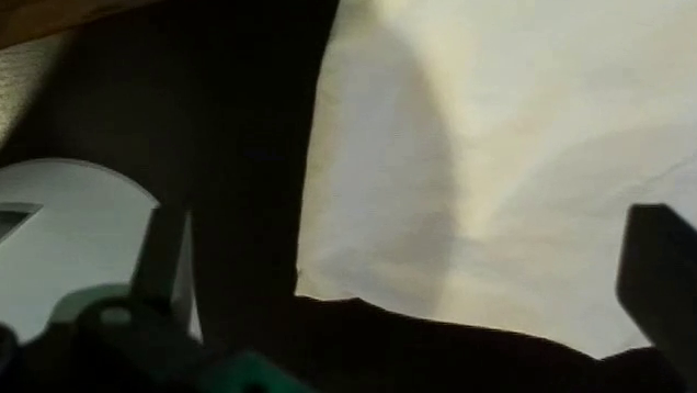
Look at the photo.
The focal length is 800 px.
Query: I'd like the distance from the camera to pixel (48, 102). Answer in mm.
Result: approximately 458 millimetres
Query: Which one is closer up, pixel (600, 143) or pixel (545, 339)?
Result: pixel (600, 143)
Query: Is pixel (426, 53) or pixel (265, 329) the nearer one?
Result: pixel (426, 53)
